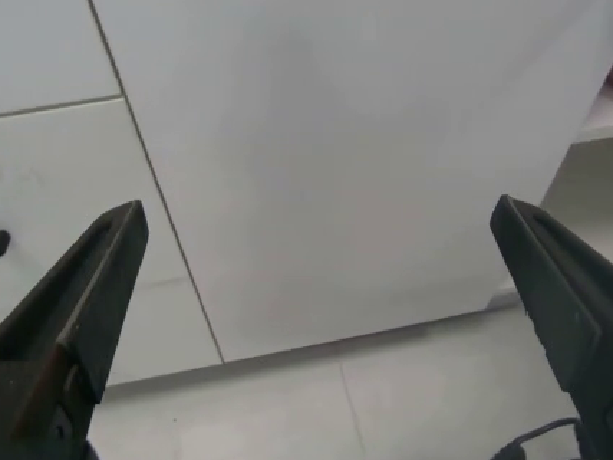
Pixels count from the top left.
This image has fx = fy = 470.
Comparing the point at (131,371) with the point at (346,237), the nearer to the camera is the point at (346,237).
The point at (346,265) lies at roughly 52 cm from the camera.
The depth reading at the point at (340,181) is 42 cm.
